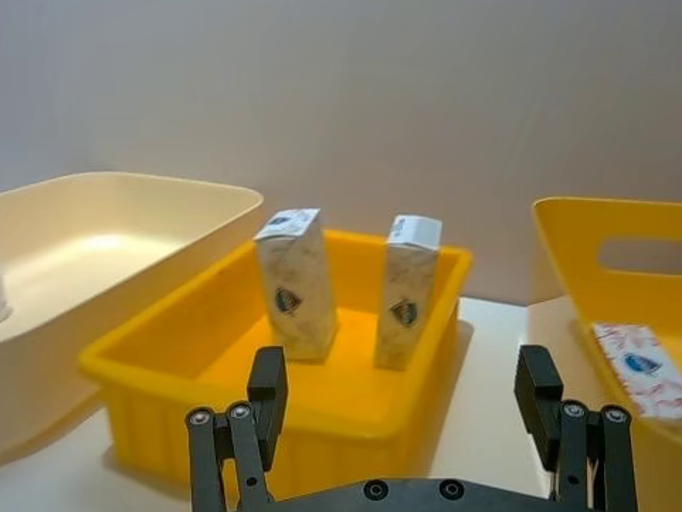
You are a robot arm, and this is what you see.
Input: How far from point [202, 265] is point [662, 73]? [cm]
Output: The distance is about 38.7 centimeters.
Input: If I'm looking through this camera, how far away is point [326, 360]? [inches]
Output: Point [326, 360] sits about 16.6 inches away.
